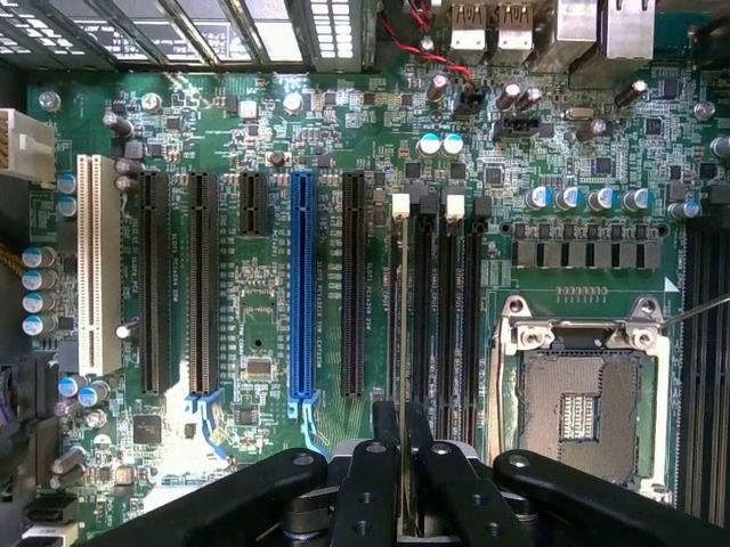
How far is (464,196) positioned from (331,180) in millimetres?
55

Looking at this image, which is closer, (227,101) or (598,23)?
(598,23)

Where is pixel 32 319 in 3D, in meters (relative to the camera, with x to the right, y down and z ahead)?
(-0.133, 0.016, 0.178)

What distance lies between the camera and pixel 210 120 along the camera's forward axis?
0.605 feet

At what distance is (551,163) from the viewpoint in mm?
185

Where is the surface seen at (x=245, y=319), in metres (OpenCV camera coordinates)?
(-0.049, 0.017, 0.188)

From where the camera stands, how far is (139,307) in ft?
0.59

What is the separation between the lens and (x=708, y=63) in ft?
0.59

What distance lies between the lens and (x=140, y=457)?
0.19m

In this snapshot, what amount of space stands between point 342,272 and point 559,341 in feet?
0.31

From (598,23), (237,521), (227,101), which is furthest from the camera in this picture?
(227,101)

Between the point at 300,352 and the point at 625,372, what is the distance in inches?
5.33

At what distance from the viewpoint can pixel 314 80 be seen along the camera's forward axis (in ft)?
0.60

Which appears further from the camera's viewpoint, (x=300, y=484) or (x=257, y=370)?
(x=257, y=370)

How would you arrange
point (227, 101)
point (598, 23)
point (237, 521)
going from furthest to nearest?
point (227, 101) → point (598, 23) → point (237, 521)

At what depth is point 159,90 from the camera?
0.18 metres

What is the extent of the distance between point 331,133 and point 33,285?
13.4 cm

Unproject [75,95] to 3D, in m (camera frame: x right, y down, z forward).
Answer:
(-0.119, -0.076, 0.183)

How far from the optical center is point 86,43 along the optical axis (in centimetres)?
16.2

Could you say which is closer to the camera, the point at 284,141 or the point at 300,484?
the point at 300,484

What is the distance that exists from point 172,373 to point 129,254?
0.174 feet

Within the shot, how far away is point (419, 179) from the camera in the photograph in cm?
18.5

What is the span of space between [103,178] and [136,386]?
0.283 ft
